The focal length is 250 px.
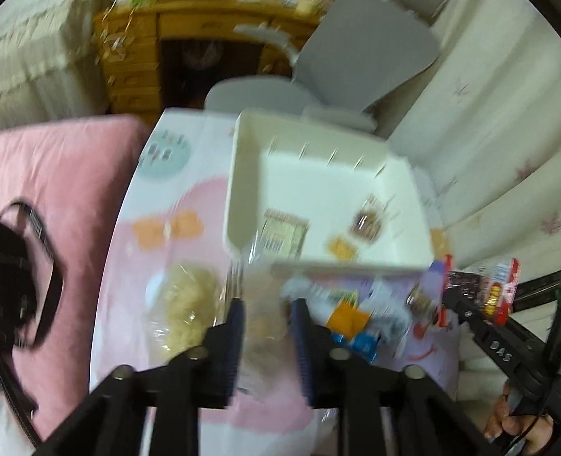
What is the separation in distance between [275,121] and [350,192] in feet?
0.62

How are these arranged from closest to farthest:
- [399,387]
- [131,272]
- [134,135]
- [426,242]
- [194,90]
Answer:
[399,387] → [131,272] → [426,242] → [134,135] → [194,90]

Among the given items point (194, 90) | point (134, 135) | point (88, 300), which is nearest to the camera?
point (88, 300)

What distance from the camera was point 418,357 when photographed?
1.148 ft

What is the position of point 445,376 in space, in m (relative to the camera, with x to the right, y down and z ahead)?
(0.333, 0.282, 0.344)

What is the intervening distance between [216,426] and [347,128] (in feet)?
2.06

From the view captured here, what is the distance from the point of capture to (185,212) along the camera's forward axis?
363 mm

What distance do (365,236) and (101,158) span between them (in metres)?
0.62

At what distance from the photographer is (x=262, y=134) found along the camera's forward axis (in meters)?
0.41

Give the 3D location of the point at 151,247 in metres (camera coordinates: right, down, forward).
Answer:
(-0.187, 0.026, 0.326)

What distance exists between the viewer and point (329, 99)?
2.548 feet

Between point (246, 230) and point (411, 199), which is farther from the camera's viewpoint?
point (411, 199)

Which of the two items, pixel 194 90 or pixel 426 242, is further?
pixel 194 90

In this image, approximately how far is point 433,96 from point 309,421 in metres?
0.70

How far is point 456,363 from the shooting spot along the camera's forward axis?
36.1cm

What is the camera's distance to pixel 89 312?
39.2 centimetres

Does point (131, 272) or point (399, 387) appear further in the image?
point (131, 272)

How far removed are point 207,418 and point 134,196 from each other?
0.35 metres

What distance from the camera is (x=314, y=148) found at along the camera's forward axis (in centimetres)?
44.5

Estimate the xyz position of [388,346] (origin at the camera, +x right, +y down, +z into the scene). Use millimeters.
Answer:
(179, 190, 347)

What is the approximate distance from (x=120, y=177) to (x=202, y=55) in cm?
108.1

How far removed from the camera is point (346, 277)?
37.9cm

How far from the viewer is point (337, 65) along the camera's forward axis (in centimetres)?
69.5
